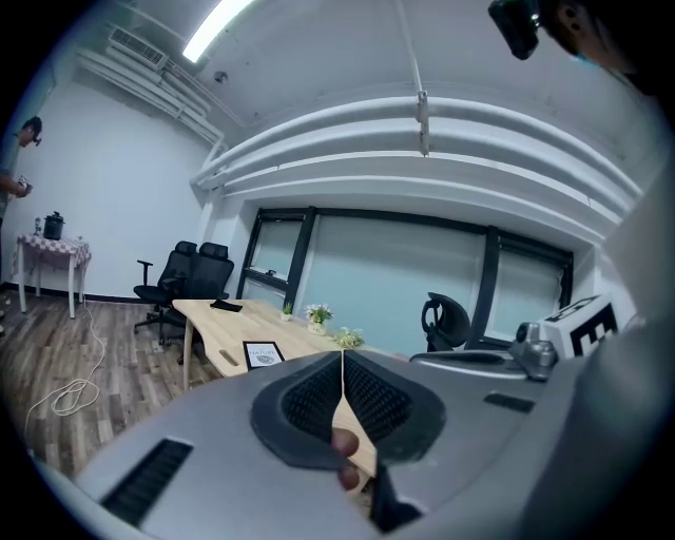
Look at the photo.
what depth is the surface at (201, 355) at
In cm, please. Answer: Approximately 118.5 centimeters
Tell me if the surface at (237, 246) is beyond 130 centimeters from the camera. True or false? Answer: True
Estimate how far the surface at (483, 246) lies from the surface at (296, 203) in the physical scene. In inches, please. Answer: Approximately 70.3 inches
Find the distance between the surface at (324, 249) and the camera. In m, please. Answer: Approximately 1.581 meters
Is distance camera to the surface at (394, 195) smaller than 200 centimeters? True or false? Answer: True
